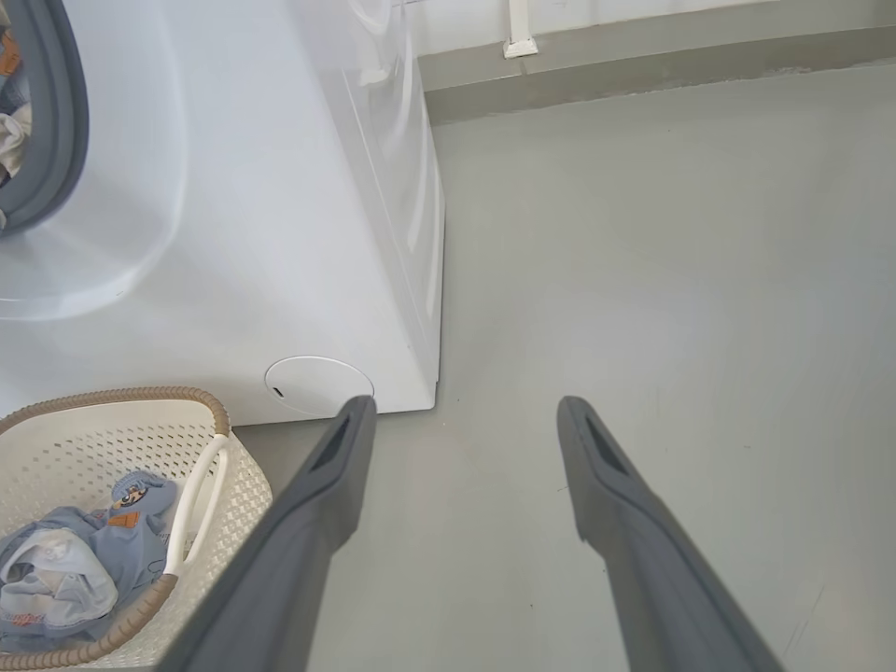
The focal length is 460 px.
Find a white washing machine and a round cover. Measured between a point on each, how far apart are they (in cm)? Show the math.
White washing machine: at (245, 186), depth ≈ 28.0 cm
Round cover: at (319, 385), depth ≈ 43.8 cm
Offset in the image plane ≈ 13.8 cm
Depth offset = 43.8 − 28.0 = 15.8 cm
Total distance = √(offset in the image plane² + depth offset²) = √(13.8² + 15.8²) = 21.0 cm
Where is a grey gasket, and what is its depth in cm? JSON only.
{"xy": [56, 113], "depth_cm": 26.3}
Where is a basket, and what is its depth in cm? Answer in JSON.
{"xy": [106, 401], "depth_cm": 42.5}
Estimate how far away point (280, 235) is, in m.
0.307
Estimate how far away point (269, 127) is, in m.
0.252
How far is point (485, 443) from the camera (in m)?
0.457
